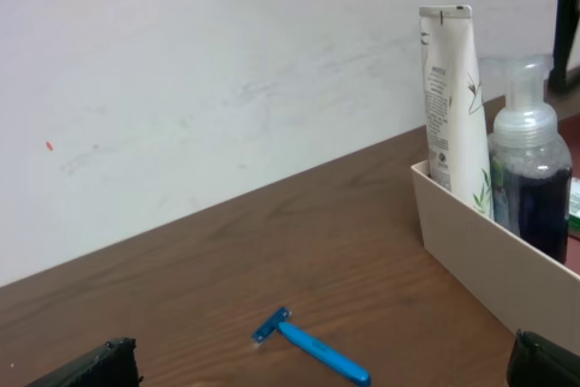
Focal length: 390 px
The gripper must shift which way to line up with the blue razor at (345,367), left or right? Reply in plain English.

To reach the blue razor at (345,367), the hand has to go right.

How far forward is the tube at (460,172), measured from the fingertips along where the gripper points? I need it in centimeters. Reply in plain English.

Ignoring sideways offset, the tube at (460,172) is ahead of the fingertips along the tool axis by 22.1 cm.

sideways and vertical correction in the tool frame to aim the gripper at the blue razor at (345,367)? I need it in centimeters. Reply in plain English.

To line the gripper up with the blue razor at (345,367) in its own frame, it should move 2.3 cm to the right and 15.1 cm down.

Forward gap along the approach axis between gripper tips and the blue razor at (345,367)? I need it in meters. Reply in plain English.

The approach-axis offset between the TCP and the blue razor at (345,367) is 0.136 m.

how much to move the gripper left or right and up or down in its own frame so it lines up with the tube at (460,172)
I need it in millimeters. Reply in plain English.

Aligning the claw with the tube at (460,172) in the gripper's own frame takes 115 mm to the right and 32 mm down.

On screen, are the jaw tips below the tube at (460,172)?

Yes.

